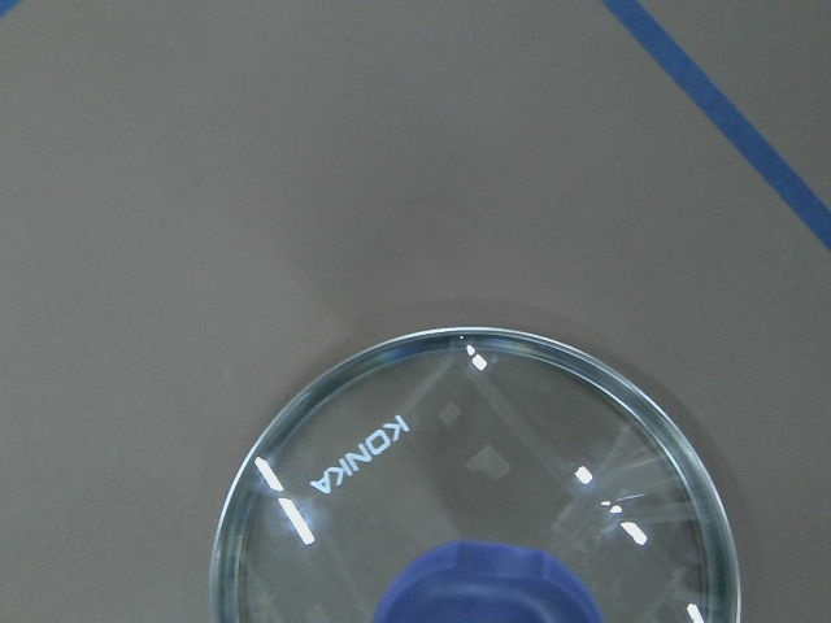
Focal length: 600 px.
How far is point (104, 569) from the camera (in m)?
0.21
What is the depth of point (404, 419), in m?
0.20
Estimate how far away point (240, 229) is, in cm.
22.0
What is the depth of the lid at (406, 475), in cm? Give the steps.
True span ≈ 16.3 cm
Opposite edges: (238, 475), (706, 475)
Span in the image = 706 − 238 = 468 px
Distance from the camera = focal length × true span ÷ span in the image = 600 × 16.3 ÷ 468 = 20.9 cm
